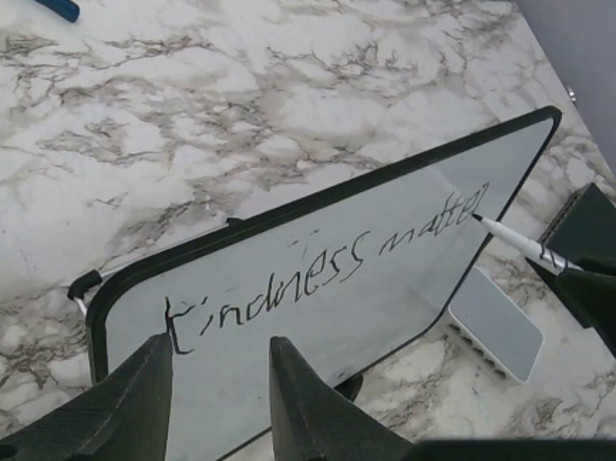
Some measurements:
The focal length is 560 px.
Q: Should someone push the pale eraser block at pixel (x=497, y=326) rightward, as the camera sees it, to bring it within the gripper's reach?
A. yes
B. no
A: B
Q: Would it be correct to say the pale eraser block at pixel (x=497, y=326) sits farther from the lens than the grey-and-white marker at pixel (x=518, y=241)?
A. no
B. yes
A: B
Q: To slide the grey-and-white marker at pixel (x=518, y=241) toward the centre of the photo, which side of it should you push on, left or right?
A. right
B. left
A: A
Q: On which side should I place a label so it stays clear of the grey-and-white marker at pixel (x=518, y=241), right or left?
A. left
B. right
A: A
